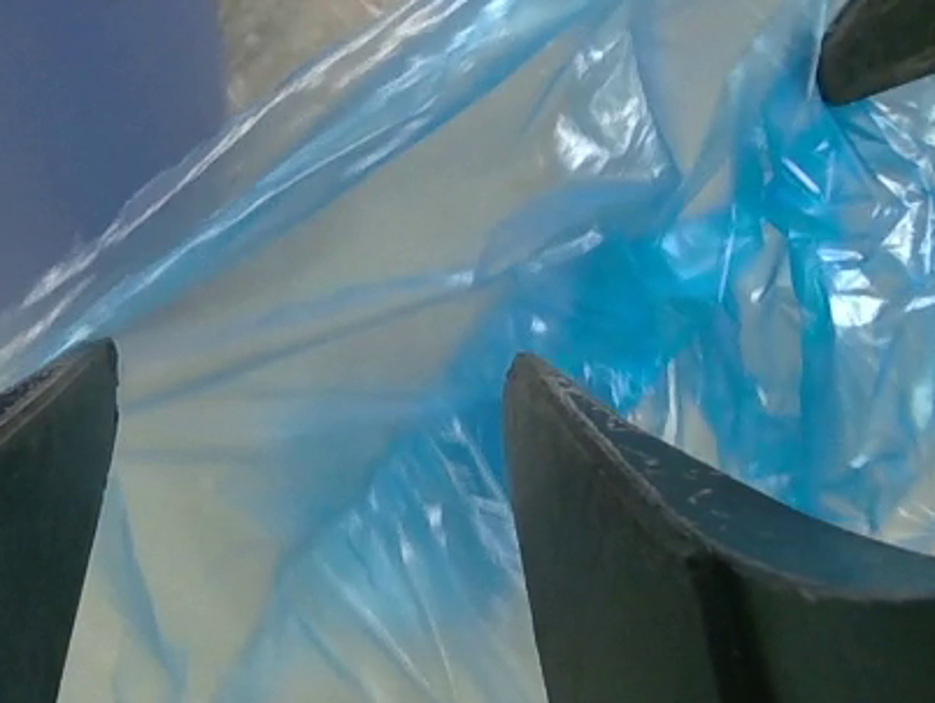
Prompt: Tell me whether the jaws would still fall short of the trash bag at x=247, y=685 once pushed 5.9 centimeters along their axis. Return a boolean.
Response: false

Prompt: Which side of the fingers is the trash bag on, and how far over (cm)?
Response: left by 3.6

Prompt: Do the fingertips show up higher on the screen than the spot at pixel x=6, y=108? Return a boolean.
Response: false

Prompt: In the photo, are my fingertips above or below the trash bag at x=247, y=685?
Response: above

